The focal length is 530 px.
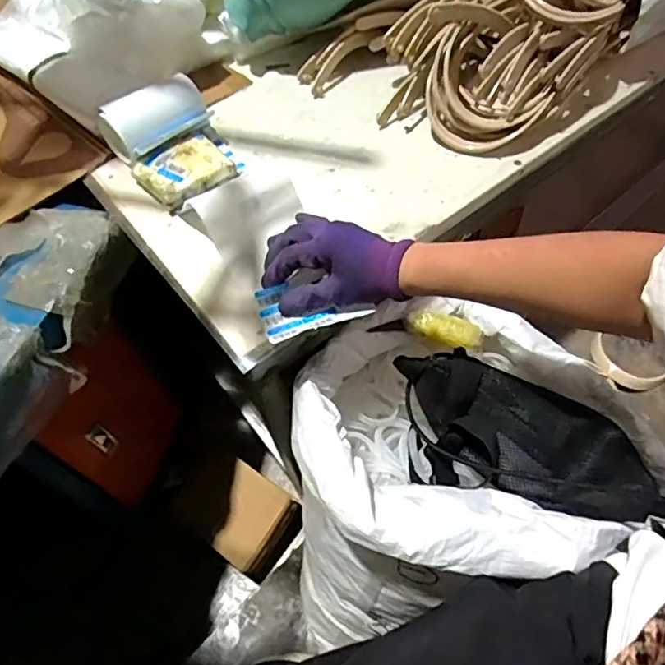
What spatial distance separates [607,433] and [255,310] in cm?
38.7

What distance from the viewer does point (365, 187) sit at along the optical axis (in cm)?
63.1

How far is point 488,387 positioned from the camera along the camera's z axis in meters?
0.566

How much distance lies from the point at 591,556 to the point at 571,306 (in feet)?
0.759

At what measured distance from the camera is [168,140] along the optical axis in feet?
2.122

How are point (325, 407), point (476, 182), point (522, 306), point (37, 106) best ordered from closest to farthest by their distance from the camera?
point (522, 306) < point (325, 407) < point (476, 182) < point (37, 106)

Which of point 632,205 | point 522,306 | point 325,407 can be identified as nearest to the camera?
point 522,306

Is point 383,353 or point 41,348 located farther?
point 383,353

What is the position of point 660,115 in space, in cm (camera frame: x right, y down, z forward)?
(101.7, -67.0, 148.2)

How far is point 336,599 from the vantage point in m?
0.693

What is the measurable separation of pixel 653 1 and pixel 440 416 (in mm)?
618

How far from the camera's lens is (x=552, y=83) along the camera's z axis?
0.619 m

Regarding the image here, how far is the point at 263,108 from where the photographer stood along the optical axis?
0.739 meters

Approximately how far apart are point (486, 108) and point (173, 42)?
43.5 cm

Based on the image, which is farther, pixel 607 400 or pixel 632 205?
pixel 632 205

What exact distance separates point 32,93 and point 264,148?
0.358 metres

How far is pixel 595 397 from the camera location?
1.977ft

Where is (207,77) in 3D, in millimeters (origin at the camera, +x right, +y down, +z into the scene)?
(-188, -390, 786)

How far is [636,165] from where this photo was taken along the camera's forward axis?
68.68 inches

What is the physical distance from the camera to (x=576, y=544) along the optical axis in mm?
489

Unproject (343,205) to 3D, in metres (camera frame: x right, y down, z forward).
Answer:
(0.015, -0.152, 0.613)

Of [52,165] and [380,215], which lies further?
[52,165]

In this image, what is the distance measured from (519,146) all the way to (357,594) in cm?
58.6
